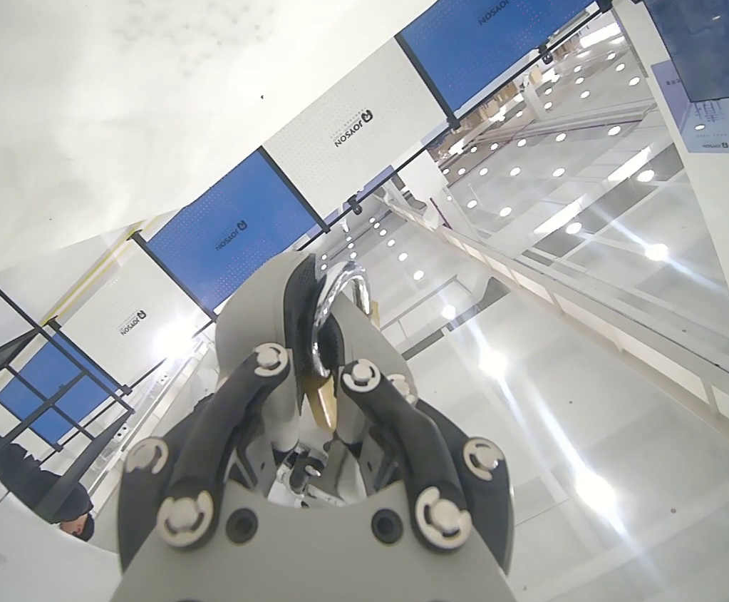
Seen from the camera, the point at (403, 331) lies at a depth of 9.44 meters.
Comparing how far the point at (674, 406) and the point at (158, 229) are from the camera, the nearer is the point at (158, 229).
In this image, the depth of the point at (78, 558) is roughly 0.37 meters.
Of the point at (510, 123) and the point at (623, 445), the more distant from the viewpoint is the point at (510, 123).
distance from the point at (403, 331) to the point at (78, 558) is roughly 9.20 meters
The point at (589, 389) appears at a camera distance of 7.47 meters.
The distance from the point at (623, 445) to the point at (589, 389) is 1.15 meters.
